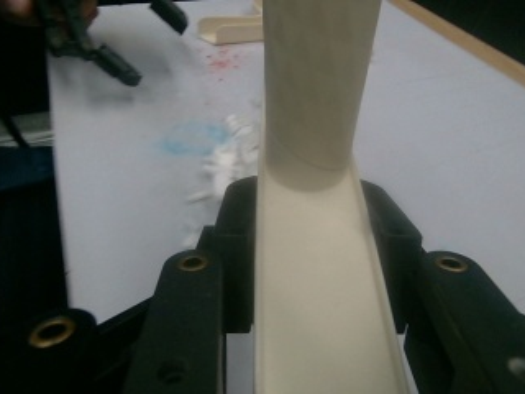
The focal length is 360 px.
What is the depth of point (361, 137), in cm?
32.1
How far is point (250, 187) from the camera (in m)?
0.103
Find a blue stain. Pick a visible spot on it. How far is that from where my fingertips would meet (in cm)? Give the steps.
Where the fingertips would meet: pixel (301, 217), depth ≈ 11.2 cm
Blue stain: pixel (192, 138), depth ≈ 29.8 cm
Ahead = object depth - fingertip depth = 29.8 - 11.2 = 18.6 cm
Right of the fingertips ≈ -7.6 cm
Down from the fingertips ≈ -5.5 cm
Total distance = √(ahead² + right² + down²) = √(18.6² + (-7.6)² + (-5.5)²) = 20.8 cm
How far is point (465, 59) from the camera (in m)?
0.451
